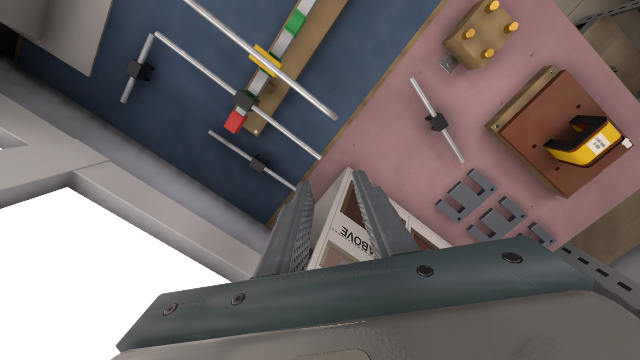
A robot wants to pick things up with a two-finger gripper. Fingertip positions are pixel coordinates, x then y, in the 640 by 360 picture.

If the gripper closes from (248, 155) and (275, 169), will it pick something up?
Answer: No

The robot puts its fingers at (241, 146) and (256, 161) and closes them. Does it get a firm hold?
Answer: No

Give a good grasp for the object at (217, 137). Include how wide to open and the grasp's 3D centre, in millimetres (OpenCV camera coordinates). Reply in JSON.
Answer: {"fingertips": [[245, 170], [264, 144]], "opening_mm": 66, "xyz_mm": [-122, -42, 422]}

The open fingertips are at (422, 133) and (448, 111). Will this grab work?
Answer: Yes

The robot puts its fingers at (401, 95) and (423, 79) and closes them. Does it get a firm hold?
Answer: No

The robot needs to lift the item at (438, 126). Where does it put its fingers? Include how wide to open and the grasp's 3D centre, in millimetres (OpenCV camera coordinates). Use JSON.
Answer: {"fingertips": [[423, 128], [444, 113]], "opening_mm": 41, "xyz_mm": [198, -102, 390]}

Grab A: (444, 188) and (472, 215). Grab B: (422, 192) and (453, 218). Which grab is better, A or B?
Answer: A

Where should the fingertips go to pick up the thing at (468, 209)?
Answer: [[449, 183], [481, 209]]

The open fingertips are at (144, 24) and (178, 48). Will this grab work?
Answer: No

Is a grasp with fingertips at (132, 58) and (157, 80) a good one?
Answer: Yes

